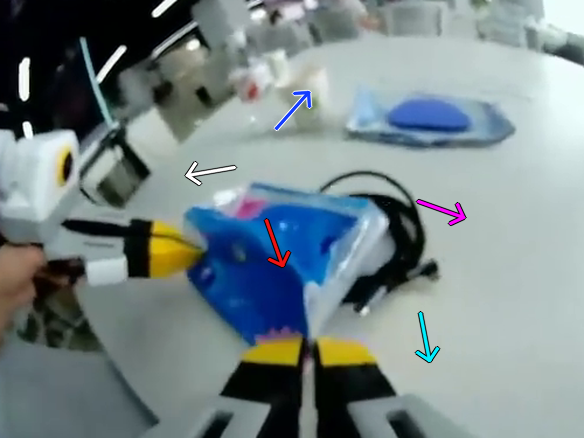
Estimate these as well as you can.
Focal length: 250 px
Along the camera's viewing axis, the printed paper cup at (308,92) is 29.8 cm out.
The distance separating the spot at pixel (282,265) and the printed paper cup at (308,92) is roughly 25.6 cm.
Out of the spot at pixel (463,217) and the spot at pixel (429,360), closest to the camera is the spot at pixel (429,360).
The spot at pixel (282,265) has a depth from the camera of 13.1 cm.
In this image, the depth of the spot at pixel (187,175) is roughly 40.0 cm.
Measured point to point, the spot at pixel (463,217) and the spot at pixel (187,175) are 40.3 cm apart.
